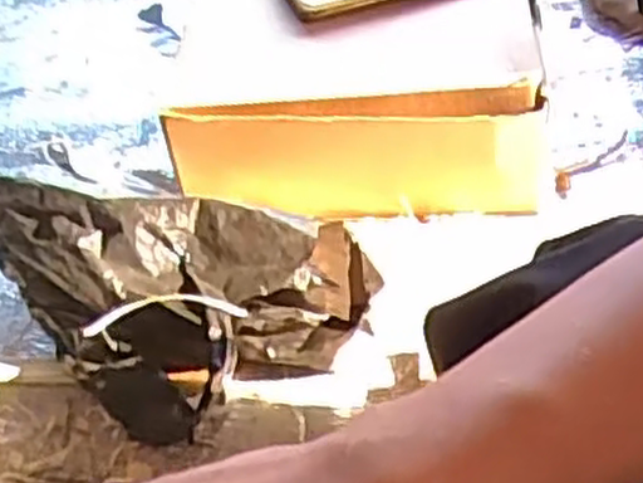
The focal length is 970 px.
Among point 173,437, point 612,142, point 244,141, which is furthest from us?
point 612,142

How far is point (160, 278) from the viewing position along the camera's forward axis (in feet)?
1.932

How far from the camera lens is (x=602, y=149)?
0.728 meters

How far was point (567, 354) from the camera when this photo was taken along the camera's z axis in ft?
0.889

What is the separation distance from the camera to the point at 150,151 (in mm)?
775

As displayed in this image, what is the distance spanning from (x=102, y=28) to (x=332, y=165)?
35.3 centimetres

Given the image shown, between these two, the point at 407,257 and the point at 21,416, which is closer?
the point at 21,416

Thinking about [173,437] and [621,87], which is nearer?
[173,437]

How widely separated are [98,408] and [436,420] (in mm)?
360

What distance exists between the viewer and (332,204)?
2.236 ft

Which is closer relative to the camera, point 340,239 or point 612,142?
point 340,239

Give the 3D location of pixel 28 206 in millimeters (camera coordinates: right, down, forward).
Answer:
(-173, -21, 592)

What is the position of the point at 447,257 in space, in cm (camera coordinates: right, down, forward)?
(9.2, 1.1, 70.3)

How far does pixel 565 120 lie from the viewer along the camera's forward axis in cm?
75.4

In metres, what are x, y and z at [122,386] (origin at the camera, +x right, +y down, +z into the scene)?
(-0.113, 0.082, 0.568)

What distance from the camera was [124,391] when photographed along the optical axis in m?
0.568

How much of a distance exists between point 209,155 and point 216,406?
173 millimetres

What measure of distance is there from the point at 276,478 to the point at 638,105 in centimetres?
58.8

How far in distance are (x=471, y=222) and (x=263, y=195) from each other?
5.82 inches

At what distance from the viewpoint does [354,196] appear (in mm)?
675

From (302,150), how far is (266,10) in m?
0.134

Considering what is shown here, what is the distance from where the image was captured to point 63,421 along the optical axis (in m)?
0.587

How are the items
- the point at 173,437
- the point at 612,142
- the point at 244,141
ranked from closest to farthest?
the point at 173,437 < the point at 244,141 < the point at 612,142
